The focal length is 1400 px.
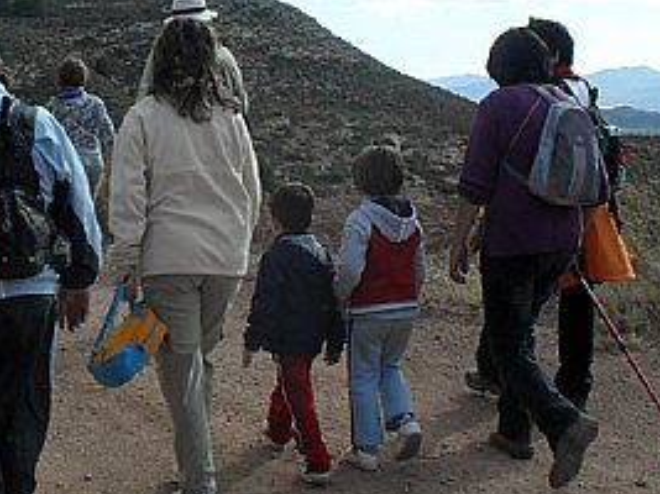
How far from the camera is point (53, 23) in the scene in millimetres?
57612

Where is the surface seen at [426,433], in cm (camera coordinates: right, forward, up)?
(49, 727, -95)

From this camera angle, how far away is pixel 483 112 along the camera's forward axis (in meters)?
6.37

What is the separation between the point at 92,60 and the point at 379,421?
46479mm

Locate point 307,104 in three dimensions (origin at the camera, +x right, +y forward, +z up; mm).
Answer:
(-785, 48551, 4920)

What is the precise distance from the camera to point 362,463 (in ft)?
21.4

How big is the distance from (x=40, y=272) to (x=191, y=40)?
121cm

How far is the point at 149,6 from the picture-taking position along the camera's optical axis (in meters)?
61.6

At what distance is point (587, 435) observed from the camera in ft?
19.9

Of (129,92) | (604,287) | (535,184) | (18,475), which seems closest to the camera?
(18,475)

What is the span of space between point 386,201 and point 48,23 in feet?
175

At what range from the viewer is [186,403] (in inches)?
223

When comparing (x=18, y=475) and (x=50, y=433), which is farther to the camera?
(x=50, y=433)

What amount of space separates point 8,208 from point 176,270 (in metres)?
0.94

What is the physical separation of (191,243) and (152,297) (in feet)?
0.93

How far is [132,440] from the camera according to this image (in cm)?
690

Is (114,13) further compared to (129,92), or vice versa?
(114,13)

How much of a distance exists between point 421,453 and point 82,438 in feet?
5.48

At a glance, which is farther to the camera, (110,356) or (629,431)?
(629,431)

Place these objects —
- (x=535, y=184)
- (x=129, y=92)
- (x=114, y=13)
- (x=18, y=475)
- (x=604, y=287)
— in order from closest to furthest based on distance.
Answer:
(x=18, y=475) < (x=535, y=184) < (x=604, y=287) < (x=129, y=92) < (x=114, y=13)

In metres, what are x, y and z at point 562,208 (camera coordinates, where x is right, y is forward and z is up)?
(1.02, 6.34, 0.17)

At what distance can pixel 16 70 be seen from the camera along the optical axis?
48.5 m

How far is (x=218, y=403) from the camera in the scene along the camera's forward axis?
7.71 meters
